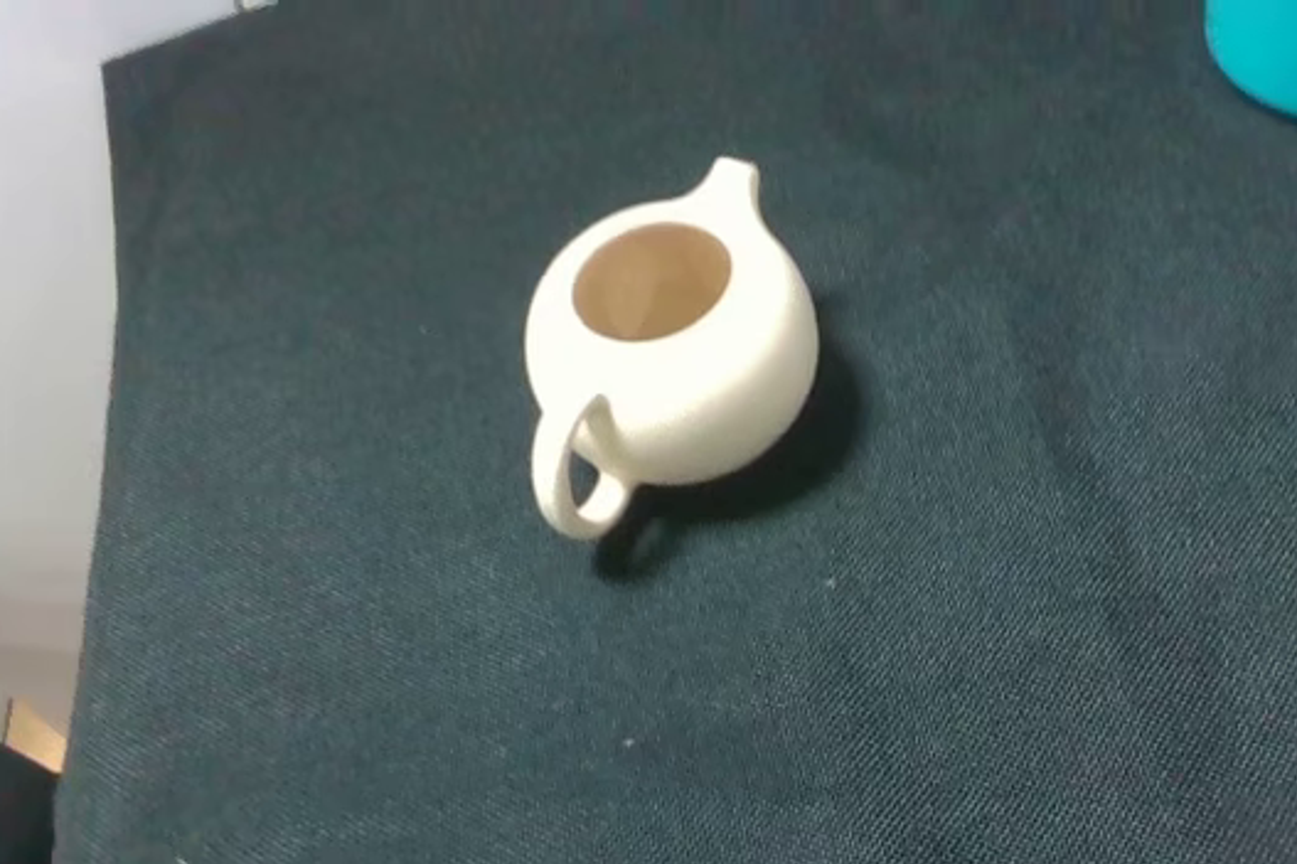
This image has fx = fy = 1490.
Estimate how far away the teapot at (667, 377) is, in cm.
45.3
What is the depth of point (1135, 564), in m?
0.424
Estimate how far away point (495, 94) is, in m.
0.583
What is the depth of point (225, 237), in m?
0.564
